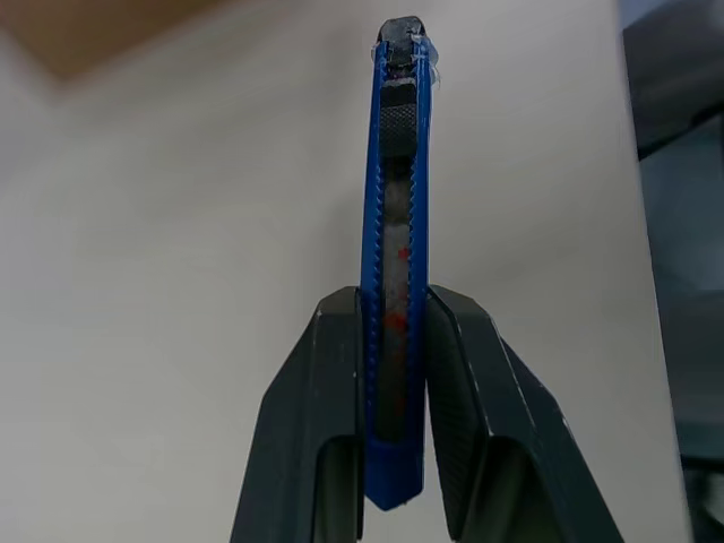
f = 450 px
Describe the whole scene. Two dark gripper fingers hold a blue utility knife upright in the frame, above a plain whitish surface. A blurry brown shape is in the top left corner, and past the surface's edge on the right are dark and grayish-blue areas that are out of focus.
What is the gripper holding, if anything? The gripper is holding a blue box cutter between its two dark fingers.
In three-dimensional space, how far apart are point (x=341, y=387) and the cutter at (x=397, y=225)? They're about 4.4 centimeters apart.
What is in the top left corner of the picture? There is a blurry brown object in the top left corner, but it is too out of focus to identify.
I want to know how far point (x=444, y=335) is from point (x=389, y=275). 2.1 centimeters or so.
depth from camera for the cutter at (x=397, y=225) It's roughly 9.7 centimeters from the lens.
